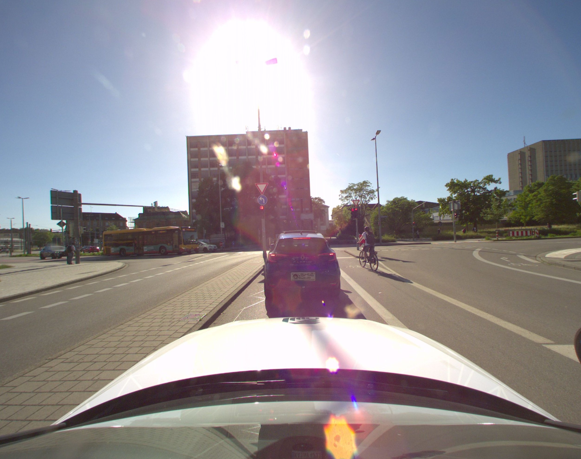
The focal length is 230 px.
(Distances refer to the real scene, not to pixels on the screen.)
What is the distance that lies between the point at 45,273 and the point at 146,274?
826 cm

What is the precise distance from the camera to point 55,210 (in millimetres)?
19040

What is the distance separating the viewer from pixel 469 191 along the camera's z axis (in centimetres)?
4630

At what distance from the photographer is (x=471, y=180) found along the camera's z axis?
4675cm

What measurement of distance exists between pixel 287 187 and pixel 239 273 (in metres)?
73.8

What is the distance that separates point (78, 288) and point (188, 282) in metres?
3.85

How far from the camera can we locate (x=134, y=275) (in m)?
10.2

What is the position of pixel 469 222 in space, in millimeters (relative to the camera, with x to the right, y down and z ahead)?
(38560, -1563, 47351)

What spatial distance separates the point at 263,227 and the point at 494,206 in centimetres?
4323

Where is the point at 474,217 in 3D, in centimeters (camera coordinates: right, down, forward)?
(3440, -224, 4100)

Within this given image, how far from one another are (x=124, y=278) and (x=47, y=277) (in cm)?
548

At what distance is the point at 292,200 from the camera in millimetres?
79909

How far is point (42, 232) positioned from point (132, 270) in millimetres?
68703

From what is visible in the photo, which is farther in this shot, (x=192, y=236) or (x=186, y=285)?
(x=192, y=236)

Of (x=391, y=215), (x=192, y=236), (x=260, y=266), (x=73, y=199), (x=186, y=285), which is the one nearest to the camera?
(x=186, y=285)

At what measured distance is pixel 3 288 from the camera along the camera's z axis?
895 cm

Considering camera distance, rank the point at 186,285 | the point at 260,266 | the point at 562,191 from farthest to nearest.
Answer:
the point at 562,191, the point at 260,266, the point at 186,285

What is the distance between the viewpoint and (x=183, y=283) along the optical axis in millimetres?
7640

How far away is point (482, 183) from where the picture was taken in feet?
151

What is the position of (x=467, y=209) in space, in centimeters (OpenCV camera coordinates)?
(3420, -376, 4245)

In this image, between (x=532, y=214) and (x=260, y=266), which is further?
(x=532, y=214)

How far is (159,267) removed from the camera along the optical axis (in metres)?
13.0

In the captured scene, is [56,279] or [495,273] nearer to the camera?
[495,273]
